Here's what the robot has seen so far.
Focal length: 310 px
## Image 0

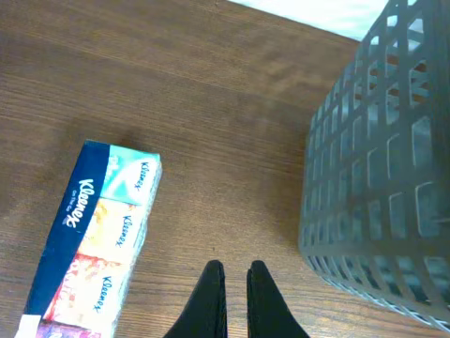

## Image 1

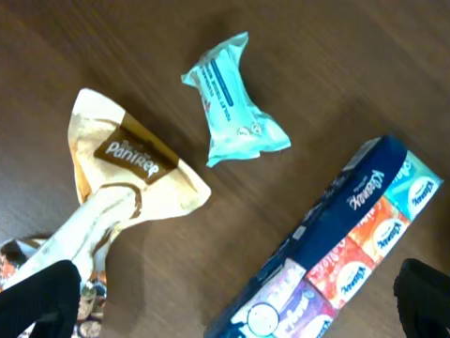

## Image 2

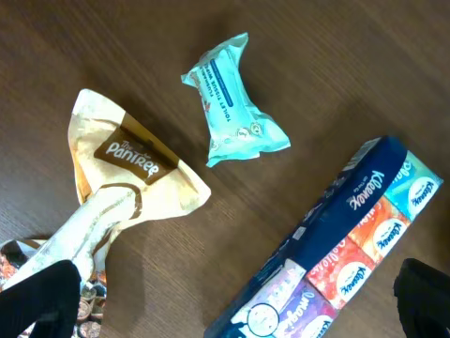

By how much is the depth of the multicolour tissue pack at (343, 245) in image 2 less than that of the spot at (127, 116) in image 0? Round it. 0.11m.
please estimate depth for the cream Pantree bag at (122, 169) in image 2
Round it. 0.28m.
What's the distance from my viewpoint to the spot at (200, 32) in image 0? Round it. 0.43m.
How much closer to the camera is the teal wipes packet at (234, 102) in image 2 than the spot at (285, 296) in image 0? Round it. 0.06m.
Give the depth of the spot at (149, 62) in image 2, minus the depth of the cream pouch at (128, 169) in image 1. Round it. 0.06m.
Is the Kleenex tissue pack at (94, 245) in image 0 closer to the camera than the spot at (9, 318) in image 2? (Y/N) N.
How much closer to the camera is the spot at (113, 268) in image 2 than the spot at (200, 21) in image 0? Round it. 0.13m.
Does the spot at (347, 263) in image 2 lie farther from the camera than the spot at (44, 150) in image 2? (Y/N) N.
